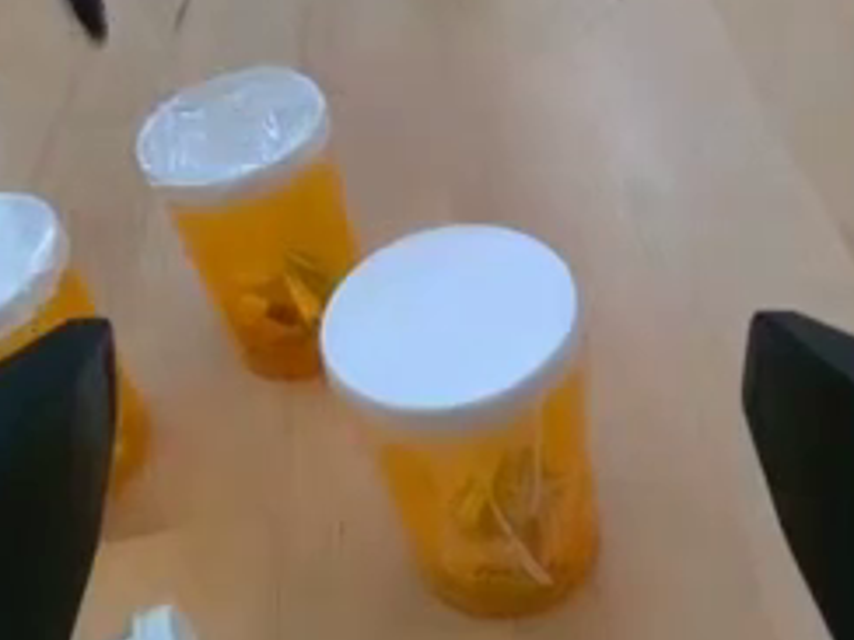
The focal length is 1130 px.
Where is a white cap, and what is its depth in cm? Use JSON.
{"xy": [453, 316], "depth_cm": 19.4}
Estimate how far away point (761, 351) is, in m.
0.105
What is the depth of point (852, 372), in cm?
8.9
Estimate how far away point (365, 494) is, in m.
0.249
